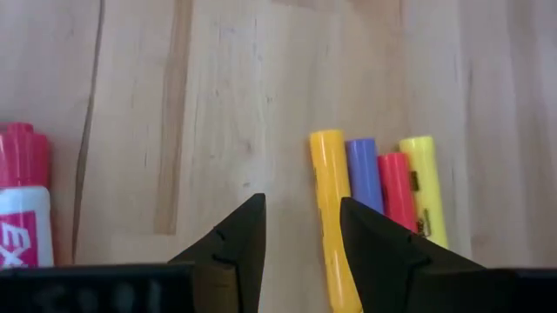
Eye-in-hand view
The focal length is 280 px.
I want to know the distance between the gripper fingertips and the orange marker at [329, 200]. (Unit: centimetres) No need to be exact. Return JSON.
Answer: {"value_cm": 4}
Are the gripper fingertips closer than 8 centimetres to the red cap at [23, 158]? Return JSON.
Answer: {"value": false}
